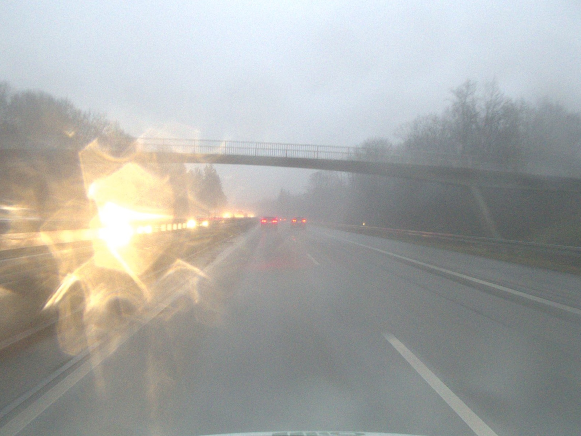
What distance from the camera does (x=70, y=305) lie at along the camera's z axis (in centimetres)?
878

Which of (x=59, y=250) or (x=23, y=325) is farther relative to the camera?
(x=59, y=250)

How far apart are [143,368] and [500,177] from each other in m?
41.7

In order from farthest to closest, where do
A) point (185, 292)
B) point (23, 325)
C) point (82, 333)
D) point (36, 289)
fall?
point (185, 292) → point (36, 289) → point (82, 333) → point (23, 325)

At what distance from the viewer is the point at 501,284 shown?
1425 cm

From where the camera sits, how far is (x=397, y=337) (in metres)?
7.70

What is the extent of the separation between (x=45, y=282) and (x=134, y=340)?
471cm

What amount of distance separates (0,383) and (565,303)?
978 centimetres

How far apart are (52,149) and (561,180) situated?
37180 millimetres

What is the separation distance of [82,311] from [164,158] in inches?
1377

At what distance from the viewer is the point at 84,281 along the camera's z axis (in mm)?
11206

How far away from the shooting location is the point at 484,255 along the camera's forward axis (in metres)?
25.5

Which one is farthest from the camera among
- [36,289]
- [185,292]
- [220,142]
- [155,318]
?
[220,142]

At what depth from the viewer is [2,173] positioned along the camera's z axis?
140ft

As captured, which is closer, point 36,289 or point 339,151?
point 36,289

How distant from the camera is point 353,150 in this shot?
140ft

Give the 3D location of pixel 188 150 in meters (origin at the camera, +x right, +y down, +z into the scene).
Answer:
(-7.34, -4.59, 42.14)

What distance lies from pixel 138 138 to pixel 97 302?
111 feet

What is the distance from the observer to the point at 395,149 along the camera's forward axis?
4245 centimetres

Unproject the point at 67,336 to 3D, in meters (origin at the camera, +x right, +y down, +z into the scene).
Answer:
(-2.80, 1.42, 7.35)

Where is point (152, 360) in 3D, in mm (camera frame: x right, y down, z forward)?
(-1488, 1460, 6318)

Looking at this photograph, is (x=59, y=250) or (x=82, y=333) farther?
(x=59, y=250)

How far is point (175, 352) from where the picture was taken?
6629 mm
